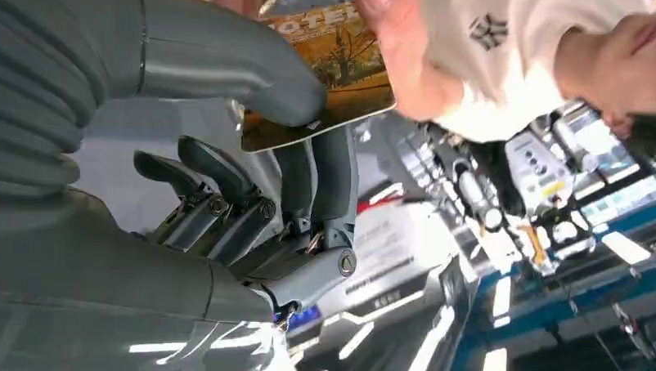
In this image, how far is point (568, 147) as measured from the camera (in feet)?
5.953

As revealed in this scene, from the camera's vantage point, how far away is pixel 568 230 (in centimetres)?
175.4

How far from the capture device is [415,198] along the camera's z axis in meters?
3.448

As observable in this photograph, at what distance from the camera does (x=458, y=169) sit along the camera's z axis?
185.2 centimetres

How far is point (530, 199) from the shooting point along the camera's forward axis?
1.736m

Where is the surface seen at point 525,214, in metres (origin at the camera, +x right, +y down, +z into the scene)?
(0.988, 0.146, 1.774)

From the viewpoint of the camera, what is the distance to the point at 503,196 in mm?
1807

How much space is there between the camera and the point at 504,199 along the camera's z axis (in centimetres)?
180.7

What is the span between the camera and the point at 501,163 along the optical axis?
71.77 inches

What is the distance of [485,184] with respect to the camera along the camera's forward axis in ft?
6.049
